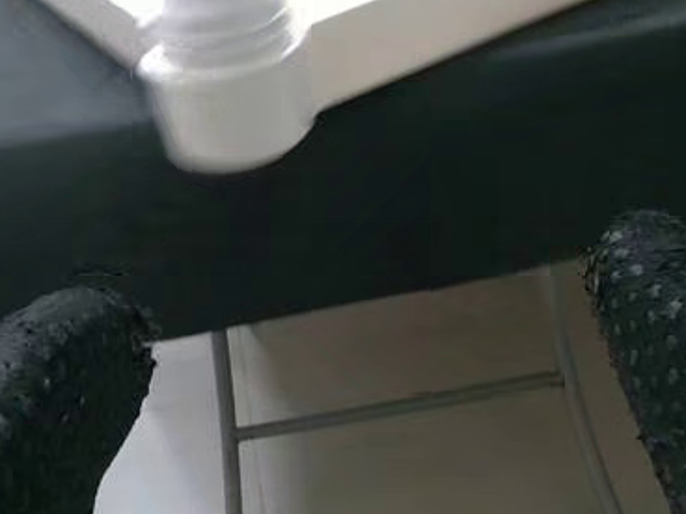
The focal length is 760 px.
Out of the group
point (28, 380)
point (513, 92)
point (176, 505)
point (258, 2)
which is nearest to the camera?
point (28, 380)

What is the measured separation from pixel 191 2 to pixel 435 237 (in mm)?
123

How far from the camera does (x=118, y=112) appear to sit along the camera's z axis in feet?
0.89

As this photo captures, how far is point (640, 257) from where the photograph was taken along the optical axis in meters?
0.09

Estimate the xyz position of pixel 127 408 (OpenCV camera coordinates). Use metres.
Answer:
(-0.027, 0.019, 0.095)

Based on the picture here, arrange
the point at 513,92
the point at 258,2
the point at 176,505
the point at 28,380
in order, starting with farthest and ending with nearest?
1. the point at 176,505
2. the point at 513,92
3. the point at 258,2
4. the point at 28,380

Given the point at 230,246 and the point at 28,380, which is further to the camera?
the point at 230,246

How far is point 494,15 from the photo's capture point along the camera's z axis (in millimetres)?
274

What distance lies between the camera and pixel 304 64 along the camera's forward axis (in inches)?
9.25

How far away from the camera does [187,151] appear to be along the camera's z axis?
23.5cm

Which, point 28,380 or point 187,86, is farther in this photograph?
point 187,86

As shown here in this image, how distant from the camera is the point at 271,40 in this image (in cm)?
22.2

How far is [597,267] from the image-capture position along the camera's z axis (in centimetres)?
9.6

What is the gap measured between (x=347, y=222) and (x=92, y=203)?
0.298ft

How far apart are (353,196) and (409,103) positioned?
0.04 metres

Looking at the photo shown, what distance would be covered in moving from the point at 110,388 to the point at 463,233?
0.687 feet

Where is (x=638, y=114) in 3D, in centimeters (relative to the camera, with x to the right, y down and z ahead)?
(10.6, -5.2, 27.6)

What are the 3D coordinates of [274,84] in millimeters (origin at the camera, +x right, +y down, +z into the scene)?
(-20, -52, 226)

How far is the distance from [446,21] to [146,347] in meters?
0.20

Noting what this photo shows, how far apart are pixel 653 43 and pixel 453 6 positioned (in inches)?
2.84

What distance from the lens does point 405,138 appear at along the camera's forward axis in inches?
10.44

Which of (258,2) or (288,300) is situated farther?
(288,300)

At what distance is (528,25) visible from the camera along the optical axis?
284 mm
